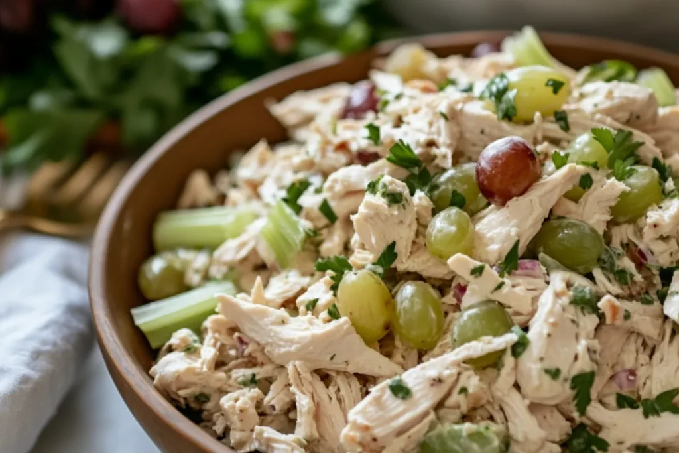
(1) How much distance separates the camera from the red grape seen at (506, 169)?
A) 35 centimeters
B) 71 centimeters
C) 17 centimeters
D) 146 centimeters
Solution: A) 35 centimeters
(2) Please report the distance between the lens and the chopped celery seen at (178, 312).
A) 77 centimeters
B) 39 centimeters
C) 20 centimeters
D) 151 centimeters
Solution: B) 39 centimeters
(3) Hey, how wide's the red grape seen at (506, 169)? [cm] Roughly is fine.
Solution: 2 centimeters
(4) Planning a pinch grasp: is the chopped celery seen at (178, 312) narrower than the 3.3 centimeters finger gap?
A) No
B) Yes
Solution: B) Yes
